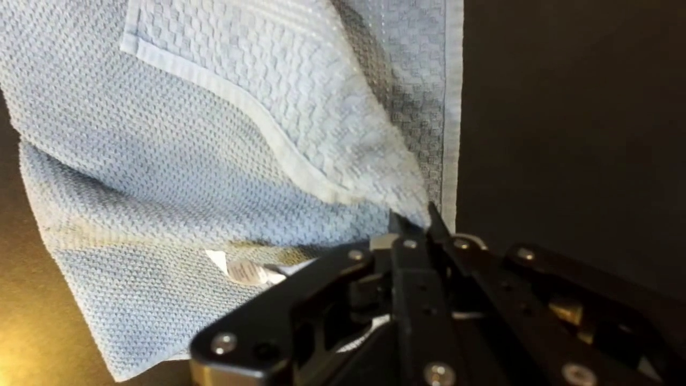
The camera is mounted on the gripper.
[request] For my depth test, please say which of point (364, 311) and point (620, 43) is the farther object.
[reply] point (620, 43)
[request] does point (186, 301) exceed 40 cm in distance from the camera
[reply] nope
[request] What's the camera depth reading for point (591, 246), in centimetres?
[reply] roughly 32.8 cm
